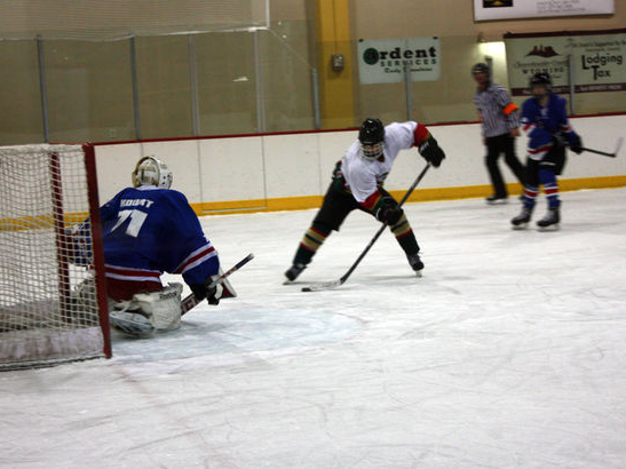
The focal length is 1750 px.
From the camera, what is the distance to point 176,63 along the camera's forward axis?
18.3 metres

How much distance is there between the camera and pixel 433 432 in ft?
14.8

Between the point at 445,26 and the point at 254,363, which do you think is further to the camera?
the point at 445,26

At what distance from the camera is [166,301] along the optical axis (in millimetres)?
7059

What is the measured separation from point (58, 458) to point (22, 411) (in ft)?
2.91

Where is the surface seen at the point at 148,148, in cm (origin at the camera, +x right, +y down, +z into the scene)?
(-166, -87, 1766)

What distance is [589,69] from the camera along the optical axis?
19.2 m

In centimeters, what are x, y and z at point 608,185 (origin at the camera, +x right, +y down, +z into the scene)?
(319, -53, 1898)

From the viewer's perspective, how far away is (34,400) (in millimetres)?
5447

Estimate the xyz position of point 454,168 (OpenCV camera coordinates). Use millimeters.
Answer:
(1502, -696, 18572)

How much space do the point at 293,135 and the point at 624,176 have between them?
367 cm

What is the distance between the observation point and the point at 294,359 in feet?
20.3

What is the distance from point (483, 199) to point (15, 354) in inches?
478

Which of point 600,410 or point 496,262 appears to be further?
point 496,262

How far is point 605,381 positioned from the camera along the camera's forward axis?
5280 millimetres

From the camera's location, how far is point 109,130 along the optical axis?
18075mm

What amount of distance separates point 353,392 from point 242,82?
13297mm

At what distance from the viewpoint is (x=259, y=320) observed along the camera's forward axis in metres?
7.65

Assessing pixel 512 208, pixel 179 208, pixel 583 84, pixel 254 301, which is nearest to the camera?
pixel 179 208

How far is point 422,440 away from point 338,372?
1.40 m

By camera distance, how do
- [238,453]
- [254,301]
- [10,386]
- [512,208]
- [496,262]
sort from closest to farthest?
[238,453] → [10,386] → [254,301] → [496,262] → [512,208]

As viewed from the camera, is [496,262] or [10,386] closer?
[10,386]

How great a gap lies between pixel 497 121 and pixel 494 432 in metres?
11.6
